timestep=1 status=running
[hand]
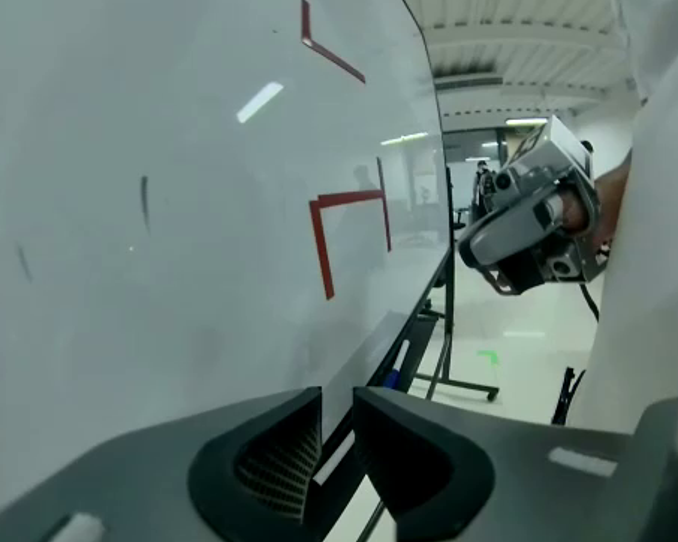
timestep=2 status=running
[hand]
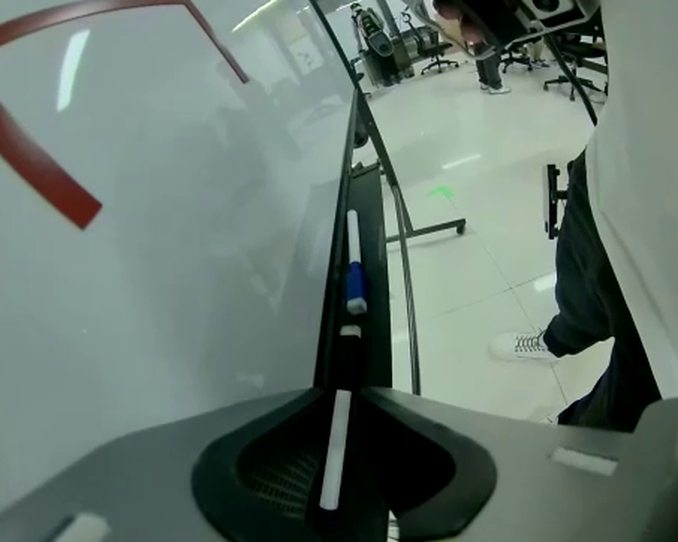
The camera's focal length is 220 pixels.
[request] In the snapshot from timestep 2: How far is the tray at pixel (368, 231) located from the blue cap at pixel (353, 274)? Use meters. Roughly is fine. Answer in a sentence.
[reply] As the crow flies, the tray at pixel (368, 231) to the blue cap at pixel (353, 274) is 0.05m.
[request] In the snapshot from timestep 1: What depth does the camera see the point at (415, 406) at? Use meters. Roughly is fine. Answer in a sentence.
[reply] The camera's distance to the point at (415, 406) comes out to 0.08m.
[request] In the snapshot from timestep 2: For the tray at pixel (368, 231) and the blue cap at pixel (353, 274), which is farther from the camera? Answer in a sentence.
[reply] Of the tray at pixel (368, 231) and the blue cap at pixel (353, 274), the more remote from the camera is the tray.
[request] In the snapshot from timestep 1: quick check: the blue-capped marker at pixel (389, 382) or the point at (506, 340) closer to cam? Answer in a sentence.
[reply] Checking the blue-capped marker at pixel (389, 382) against the point at (506, 340), the one with less depth is the blue-capped marker at pixel (389, 382).
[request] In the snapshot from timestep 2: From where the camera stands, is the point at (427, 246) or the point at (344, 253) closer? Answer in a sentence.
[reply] Comparing how far the point at (427, 246) and the point at (344, 253) are from the camera, the nearer is the point at (344, 253).
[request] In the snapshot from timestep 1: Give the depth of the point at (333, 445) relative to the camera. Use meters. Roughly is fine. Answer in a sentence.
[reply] The photo places the point at (333, 445) at a depth of 0.18m.
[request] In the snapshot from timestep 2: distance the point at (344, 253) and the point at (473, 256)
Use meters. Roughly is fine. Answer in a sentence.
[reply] The distance from the point at (344, 253) to the point at (473, 256) is 1.08m.
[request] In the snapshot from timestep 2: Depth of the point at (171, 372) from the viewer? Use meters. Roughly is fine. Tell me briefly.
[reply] The point at (171, 372) appears at a camera distance of 0.06m.
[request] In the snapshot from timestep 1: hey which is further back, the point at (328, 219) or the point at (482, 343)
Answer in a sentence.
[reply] As for the point at (328, 219) and the point at (482, 343), the farther away is the point at (482, 343).
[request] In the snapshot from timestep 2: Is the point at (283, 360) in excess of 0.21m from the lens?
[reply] No
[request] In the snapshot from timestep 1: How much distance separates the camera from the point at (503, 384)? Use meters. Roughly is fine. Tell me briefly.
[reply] The point at (503, 384) lies at roughly 1.08m from the camera.
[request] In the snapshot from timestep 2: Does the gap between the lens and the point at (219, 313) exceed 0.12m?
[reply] No
